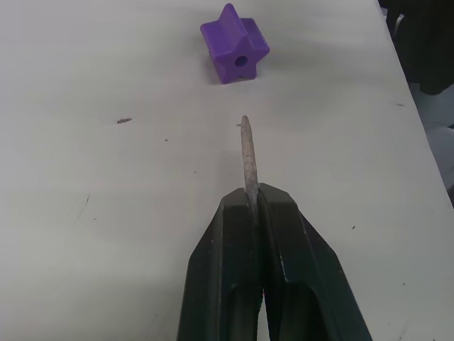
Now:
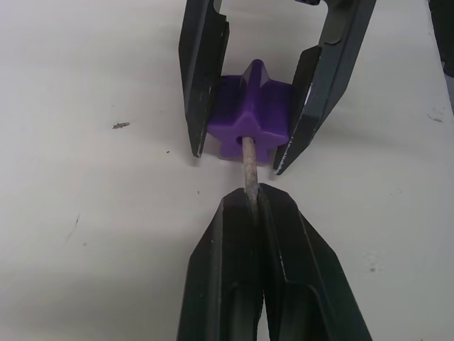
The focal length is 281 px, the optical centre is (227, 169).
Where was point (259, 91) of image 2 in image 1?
moved
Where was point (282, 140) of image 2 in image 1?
moved
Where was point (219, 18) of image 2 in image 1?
moved
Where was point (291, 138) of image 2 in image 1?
moved
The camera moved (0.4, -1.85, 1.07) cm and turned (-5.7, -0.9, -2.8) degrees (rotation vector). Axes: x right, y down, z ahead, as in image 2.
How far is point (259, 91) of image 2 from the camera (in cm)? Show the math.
Same point in image 1: it moved, so can't triangulate
Estimated depth ≈ 10.4 cm
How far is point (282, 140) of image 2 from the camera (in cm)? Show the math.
Same point in image 1: it moved, so can't triangulate
Estimated depth ≈ 10.4 cm
